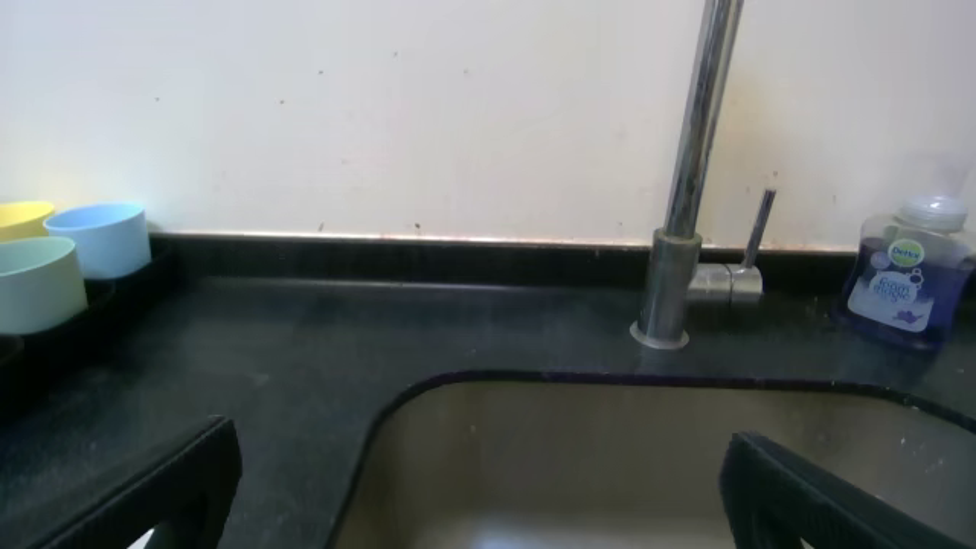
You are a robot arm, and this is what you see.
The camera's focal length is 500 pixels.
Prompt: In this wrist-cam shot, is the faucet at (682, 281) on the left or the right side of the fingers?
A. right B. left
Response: A.

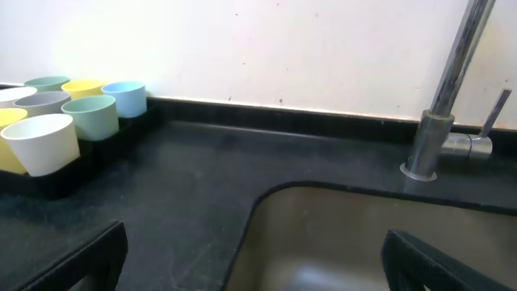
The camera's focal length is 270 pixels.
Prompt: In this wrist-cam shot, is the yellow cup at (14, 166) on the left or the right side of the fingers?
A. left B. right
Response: A.

